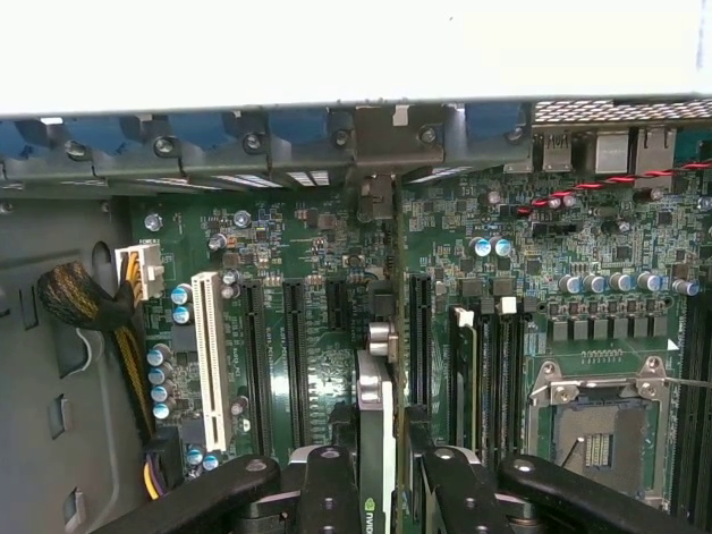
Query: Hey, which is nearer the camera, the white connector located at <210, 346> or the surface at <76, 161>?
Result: The surface at <76, 161>
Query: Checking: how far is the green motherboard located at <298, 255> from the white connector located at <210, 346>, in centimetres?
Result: 5.9 centimetres
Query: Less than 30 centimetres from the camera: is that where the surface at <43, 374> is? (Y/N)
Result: Y
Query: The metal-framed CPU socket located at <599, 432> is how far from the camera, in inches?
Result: 9.2 inches
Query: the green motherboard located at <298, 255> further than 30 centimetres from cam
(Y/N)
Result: N
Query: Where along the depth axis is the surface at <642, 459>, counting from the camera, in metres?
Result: 0.239 metres
